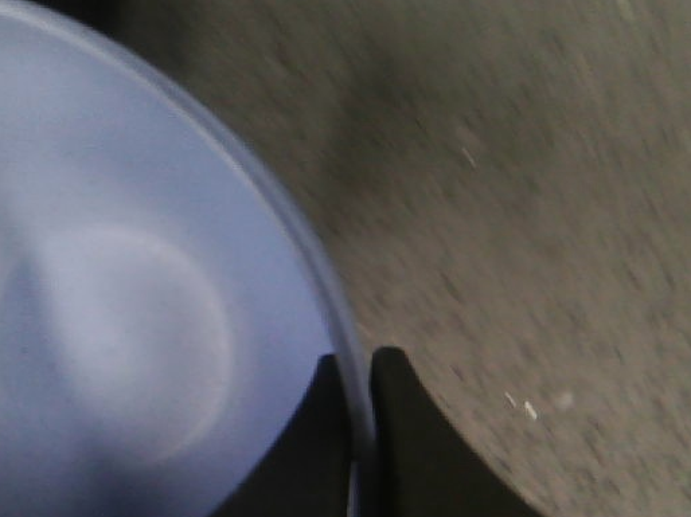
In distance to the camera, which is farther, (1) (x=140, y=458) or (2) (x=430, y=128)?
(2) (x=430, y=128)

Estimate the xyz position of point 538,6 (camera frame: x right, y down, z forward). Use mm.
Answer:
(77, -101, 257)

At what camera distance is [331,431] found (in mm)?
87

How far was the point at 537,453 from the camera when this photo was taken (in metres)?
0.242

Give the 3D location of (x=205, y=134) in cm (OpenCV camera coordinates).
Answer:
(-2.6, -2.3, 12.0)

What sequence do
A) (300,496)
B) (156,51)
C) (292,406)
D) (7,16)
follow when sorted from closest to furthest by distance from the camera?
(300,496)
(7,16)
(292,406)
(156,51)

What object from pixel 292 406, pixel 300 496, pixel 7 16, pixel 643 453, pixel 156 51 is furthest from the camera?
pixel 156 51

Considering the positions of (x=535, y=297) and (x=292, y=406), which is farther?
(x=535, y=297)

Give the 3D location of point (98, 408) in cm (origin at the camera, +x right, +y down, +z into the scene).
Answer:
(-5.6, 3.4, 15.4)

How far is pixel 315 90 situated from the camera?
0.266m

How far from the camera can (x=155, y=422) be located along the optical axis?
15.2 centimetres

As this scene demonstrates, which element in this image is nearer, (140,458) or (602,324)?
(140,458)

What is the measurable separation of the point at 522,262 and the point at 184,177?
0.502 feet

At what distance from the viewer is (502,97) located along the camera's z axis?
0.255 metres

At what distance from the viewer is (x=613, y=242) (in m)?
0.244

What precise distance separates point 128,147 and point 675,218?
19.8 cm

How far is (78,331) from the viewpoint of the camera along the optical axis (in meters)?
0.153

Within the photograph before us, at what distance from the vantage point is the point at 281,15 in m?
0.273

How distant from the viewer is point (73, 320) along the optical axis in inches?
6.00

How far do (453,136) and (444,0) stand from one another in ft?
0.189

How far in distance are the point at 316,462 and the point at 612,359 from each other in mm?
190

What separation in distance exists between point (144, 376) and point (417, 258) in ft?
0.413

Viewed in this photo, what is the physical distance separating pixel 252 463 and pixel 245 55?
0.599ft
